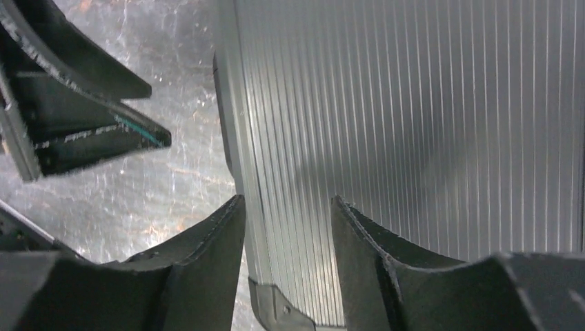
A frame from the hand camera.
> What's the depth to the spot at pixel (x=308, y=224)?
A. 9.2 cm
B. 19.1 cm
B
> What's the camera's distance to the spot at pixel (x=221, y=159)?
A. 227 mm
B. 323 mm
B
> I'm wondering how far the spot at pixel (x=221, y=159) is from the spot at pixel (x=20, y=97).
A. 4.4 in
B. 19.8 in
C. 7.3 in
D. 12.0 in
C
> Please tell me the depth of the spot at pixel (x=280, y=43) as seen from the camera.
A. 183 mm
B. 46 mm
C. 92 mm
A
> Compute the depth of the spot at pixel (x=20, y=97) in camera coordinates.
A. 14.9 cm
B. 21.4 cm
A
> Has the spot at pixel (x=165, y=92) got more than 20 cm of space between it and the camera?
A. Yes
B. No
A
